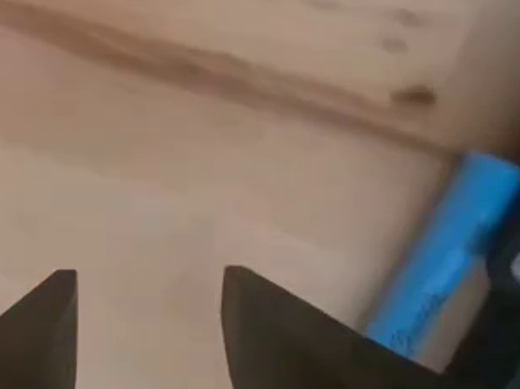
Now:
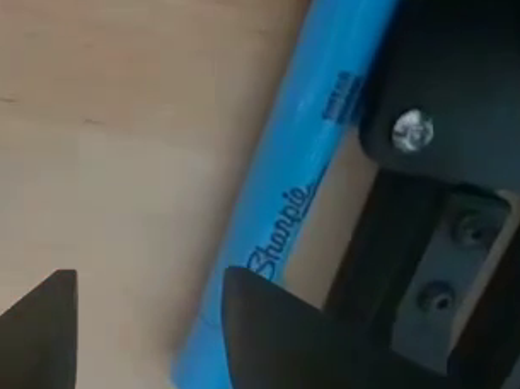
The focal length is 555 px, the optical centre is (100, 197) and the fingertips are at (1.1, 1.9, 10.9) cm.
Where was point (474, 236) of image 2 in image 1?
out of view
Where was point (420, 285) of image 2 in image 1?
out of view
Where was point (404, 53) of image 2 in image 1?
out of view
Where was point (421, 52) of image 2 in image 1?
out of view
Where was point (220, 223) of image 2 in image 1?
[366, 310]
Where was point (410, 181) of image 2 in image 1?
[517, 301]
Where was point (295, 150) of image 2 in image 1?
[435, 267]
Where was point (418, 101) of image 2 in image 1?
out of view
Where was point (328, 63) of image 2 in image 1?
[466, 212]
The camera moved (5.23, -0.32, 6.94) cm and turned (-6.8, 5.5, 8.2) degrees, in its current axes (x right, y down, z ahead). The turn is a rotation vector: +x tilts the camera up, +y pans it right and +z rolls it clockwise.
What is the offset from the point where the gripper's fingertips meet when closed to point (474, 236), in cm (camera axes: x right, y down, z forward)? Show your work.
Match in image 1: out of view, so can't triangulate
Depth: about 13.9 cm
Right of the camera = (x - centre x) * depth / focal length = (474 - 100) * 13.9 / 555 = 9.4 cm
Down from the camera = (y - centre y) * depth / focal length = (236 - 197) * 13.9 / 555 = 1.0 cm
From the fingertips = (right, down, depth) - fingertips = (9.4, 1.0, 13.9) - (1.1, 1.9, 10.9) = (8.3, -0.9, 3.0) cm
Between the fingers? no
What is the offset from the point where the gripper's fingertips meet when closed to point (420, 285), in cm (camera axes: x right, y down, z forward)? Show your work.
Match in image 1: out of view, so can't triangulate
Depth: about 14.5 cm
Right of the camera = (x - centre x) * depth / focal length = (420 - 100) * 14.5 / 555 = 8.4 cm
Down from the camera = (y - centre y) * depth / focal length = (285 - 197) * 14.5 / 555 = 2.3 cm
From the fingertips = (right, down, depth) - fingertips = (8.4, 2.3, 14.5) - (1.1, 1.9, 10.9) = (7.3, 0.4, 3.6) cm
Between the fingers? no
